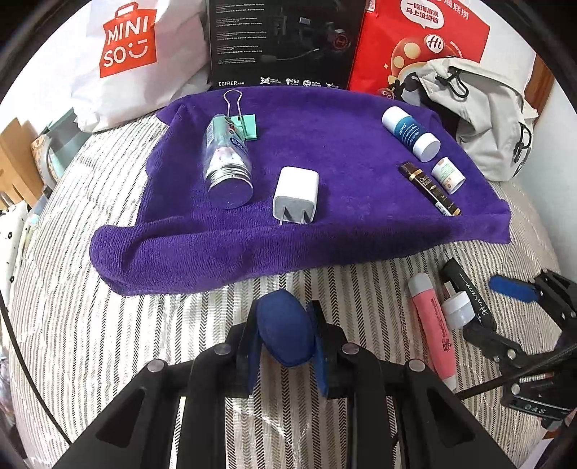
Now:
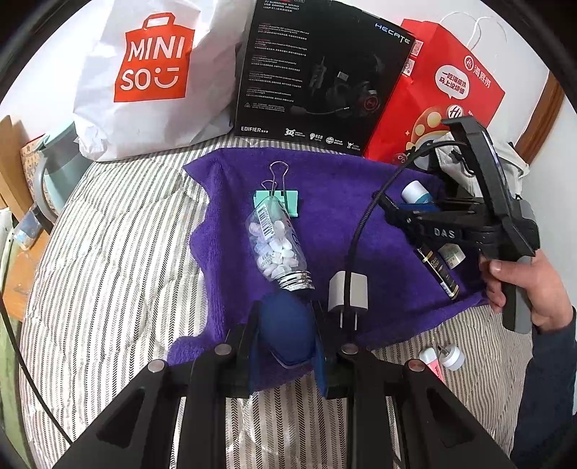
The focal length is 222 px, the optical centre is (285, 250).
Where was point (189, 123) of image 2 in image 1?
[166, 84]
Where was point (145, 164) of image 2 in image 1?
[132, 125]
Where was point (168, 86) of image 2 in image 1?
[140, 55]
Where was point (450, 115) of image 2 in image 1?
[429, 46]
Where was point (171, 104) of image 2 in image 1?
[146, 70]
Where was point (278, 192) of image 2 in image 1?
[235, 117]
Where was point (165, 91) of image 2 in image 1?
[139, 60]
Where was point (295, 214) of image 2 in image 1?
[253, 135]
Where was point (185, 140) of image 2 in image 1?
[165, 99]
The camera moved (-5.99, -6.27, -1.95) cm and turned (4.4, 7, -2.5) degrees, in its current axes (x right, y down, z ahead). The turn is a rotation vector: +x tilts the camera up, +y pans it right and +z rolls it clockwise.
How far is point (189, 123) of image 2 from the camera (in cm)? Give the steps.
Match in image 1: (166, 84)
Lens distortion: too large to triangulate
Depth ≈ 22.2 cm
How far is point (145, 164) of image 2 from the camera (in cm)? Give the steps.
Match in image 1: (132, 125)
Lens distortion: too large to triangulate
Depth ≈ 23.5 cm
